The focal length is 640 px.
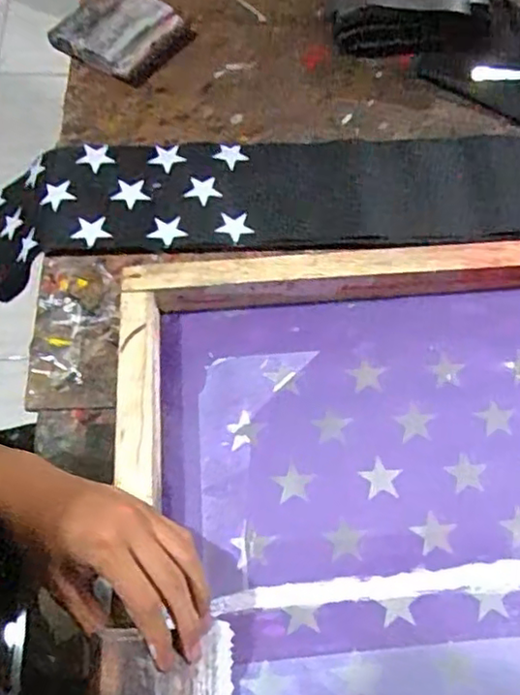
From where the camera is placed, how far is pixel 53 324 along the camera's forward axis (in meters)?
0.558

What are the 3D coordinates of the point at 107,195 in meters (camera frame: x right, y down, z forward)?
(-0.141, -0.140, 0.602)

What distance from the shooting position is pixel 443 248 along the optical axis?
0.562m

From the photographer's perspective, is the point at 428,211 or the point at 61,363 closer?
the point at 61,363

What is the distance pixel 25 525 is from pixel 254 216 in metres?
0.343

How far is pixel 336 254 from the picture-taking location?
55.4 centimetres

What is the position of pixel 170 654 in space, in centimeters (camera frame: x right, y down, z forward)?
(-5.4, 18.6, 38.7)

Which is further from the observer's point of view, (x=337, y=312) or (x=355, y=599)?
(x=337, y=312)

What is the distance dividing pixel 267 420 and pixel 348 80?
39.5 cm

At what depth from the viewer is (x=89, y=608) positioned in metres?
0.393

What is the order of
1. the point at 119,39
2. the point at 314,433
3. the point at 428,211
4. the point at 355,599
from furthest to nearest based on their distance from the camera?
the point at 119,39 → the point at 428,211 → the point at 314,433 → the point at 355,599

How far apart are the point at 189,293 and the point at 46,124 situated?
877mm

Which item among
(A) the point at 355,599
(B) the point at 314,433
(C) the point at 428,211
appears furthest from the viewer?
(C) the point at 428,211

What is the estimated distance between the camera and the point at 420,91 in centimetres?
69.5

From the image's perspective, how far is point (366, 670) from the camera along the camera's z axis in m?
0.439

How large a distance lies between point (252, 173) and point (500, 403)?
313 millimetres

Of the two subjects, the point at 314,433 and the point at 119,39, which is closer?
the point at 314,433

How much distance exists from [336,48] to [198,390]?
1.364ft

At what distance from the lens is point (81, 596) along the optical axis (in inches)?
15.42

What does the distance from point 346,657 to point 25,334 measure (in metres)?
0.909

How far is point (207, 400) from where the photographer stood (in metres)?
0.533

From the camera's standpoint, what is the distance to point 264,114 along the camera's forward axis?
2.198ft

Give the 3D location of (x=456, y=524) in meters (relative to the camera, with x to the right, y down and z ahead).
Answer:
(0.152, 0.137, 0.489)
